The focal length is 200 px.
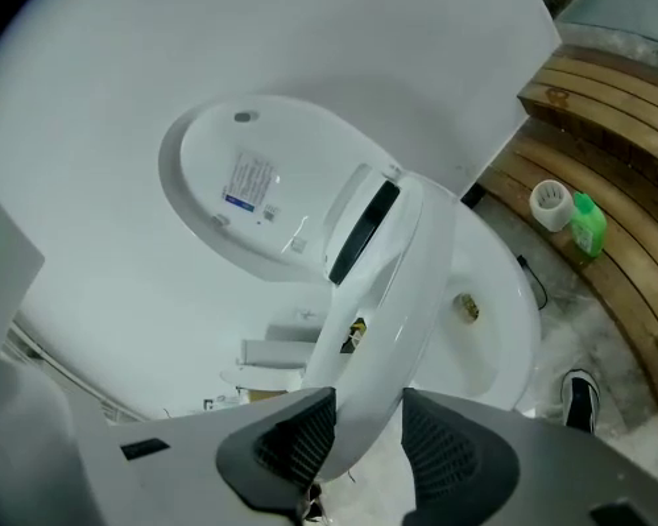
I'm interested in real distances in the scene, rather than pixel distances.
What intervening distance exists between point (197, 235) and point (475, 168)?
0.91 m

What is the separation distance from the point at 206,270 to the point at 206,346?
2.057ft

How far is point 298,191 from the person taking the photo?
19.12 inches

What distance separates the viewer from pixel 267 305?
3.101ft

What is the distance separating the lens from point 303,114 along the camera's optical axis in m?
0.34

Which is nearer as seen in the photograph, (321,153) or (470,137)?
(321,153)

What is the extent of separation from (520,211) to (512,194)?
0.07m

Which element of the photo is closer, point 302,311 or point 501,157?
point 501,157

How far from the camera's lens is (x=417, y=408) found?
0.248ft

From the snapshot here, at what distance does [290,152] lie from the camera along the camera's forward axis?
432 millimetres

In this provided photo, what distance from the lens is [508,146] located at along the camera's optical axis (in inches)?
19.91

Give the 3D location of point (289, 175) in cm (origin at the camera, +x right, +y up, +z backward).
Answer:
(-9.6, 20.3, -46.4)

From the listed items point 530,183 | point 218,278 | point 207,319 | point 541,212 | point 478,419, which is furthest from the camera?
point 207,319

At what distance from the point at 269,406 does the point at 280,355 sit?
1014 mm

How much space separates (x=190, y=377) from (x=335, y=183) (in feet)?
6.01

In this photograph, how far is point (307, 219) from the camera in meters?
0.53

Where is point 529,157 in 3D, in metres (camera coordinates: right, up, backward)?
(0.628, 0.383, -0.428)

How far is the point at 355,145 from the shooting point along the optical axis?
390 millimetres

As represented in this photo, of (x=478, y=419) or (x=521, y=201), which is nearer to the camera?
(x=478, y=419)

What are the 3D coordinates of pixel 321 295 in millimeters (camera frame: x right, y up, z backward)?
(-40, -156, -955)

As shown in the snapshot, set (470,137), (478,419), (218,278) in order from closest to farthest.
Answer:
1. (478,419)
2. (470,137)
3. (218,278)

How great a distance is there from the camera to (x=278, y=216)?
0.52 m

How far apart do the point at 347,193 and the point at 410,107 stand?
12.60 inches
